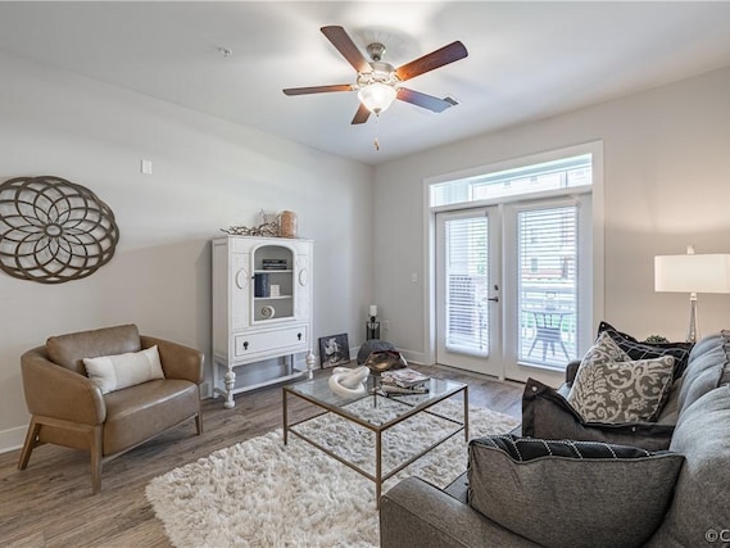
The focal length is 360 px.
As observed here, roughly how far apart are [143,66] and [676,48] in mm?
3770

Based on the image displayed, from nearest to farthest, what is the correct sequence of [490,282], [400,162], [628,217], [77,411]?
1. [77,411]
2. [628,217]
3. [490,282]
4. [400,162]

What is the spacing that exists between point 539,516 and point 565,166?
3.48m

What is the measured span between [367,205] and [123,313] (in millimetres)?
3130

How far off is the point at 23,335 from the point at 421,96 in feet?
10.6

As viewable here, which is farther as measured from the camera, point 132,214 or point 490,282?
point 490,282

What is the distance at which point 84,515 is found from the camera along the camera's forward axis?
188cm

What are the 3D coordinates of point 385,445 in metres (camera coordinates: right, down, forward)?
(0.14, 1.14, 2.36)

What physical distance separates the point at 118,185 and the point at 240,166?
3.61 feet

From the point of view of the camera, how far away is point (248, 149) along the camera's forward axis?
3.80 metres

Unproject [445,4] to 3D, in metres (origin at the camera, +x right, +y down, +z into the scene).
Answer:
(0.46, -1.52, 2.01)

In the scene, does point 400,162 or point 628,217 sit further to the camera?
point 400,162

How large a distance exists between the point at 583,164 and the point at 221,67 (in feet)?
10.6

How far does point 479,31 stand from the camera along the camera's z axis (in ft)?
7.29

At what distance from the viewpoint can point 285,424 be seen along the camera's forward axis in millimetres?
2463

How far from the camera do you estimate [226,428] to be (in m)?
2.82

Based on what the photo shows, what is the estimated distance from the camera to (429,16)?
2096 mm

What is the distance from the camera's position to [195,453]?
2433 millimetres

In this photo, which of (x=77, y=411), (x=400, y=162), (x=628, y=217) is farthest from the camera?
(x=400, y=162)

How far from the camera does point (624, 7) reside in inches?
78.1

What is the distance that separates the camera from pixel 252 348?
3416 mm

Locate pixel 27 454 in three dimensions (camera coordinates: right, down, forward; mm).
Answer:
(-2093, 1127, 2312)
